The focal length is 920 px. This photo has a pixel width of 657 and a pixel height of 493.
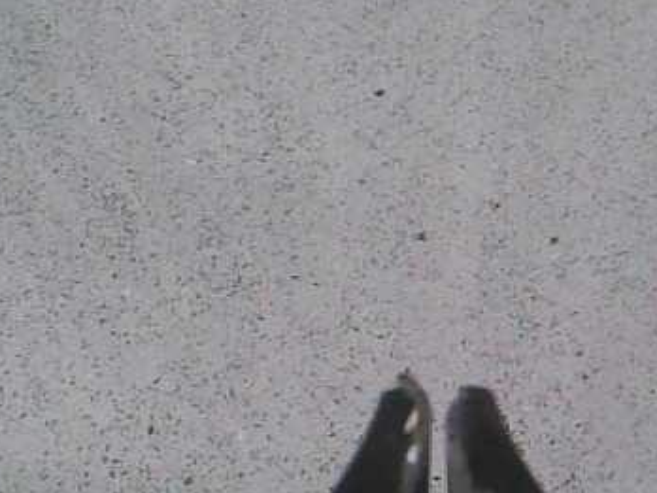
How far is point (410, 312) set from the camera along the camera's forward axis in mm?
394

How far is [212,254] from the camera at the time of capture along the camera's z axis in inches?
16.63

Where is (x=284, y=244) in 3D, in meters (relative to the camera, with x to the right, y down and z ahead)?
(-0.020, -0.001, 0.421)

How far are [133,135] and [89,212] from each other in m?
0.049

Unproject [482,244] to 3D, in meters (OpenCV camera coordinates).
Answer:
(0.069, -0.001, 0.410)

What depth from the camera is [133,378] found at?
0.391 meters

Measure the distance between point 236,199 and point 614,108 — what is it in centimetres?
19.1

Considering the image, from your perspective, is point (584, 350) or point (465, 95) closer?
point (584, 350)

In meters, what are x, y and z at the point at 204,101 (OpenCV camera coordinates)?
(-0.062, -0.074, 0.477)

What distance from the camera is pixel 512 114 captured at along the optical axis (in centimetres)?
45.1

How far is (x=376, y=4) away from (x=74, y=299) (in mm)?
225

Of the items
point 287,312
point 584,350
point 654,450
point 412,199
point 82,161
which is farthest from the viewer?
point 82,161

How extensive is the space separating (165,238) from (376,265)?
0.097m

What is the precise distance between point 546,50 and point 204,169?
0.187 metres

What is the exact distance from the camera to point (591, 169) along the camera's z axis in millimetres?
427

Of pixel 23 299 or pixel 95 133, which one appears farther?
pixel 95 133

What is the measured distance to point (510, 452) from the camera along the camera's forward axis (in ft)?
0.311

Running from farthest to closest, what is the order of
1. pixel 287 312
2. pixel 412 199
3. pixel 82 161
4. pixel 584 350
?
1. pixel 82 161
2. pixel 412 199
3. pixel 287 312
4. pixel 584 350

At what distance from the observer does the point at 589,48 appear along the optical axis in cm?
47.2

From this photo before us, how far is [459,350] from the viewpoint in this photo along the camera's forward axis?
1.250ft

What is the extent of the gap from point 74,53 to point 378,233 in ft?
0.665

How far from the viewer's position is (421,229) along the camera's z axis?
1.370 feet

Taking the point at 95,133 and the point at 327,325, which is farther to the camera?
the point at 95,133
